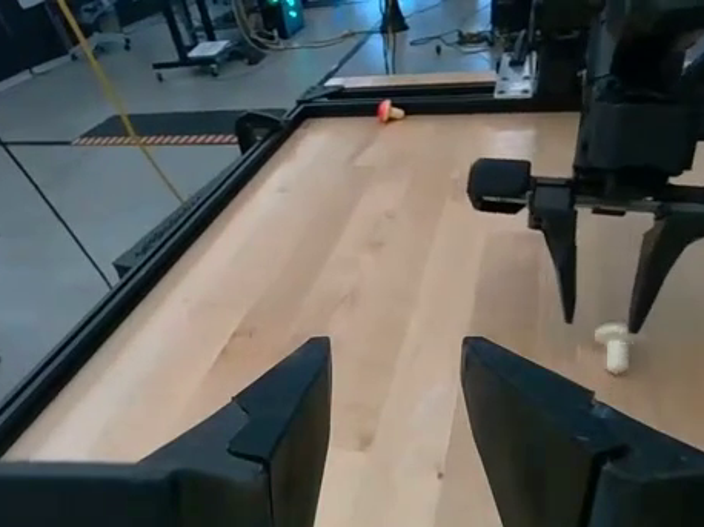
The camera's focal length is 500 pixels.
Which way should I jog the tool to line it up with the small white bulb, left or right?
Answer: To center on the small white bulb, the arm must translate right.
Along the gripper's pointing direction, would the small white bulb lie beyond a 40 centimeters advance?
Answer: no
